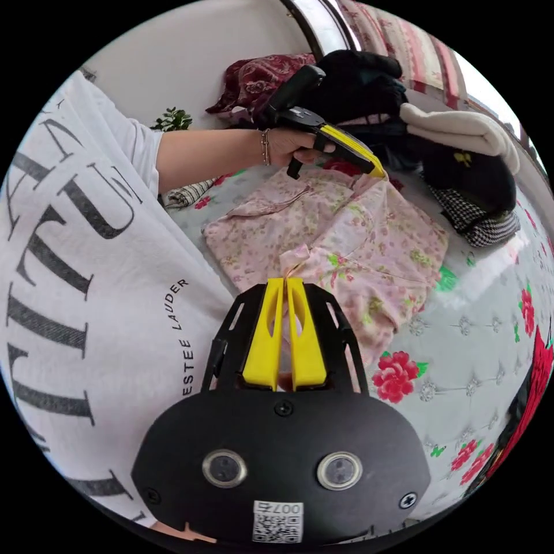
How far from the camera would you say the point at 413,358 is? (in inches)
7.1
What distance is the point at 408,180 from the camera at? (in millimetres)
338
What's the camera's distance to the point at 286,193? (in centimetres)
40.4
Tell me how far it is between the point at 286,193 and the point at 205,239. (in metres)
0.256
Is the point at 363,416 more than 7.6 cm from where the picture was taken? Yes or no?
no
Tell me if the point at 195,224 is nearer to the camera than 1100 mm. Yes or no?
yes
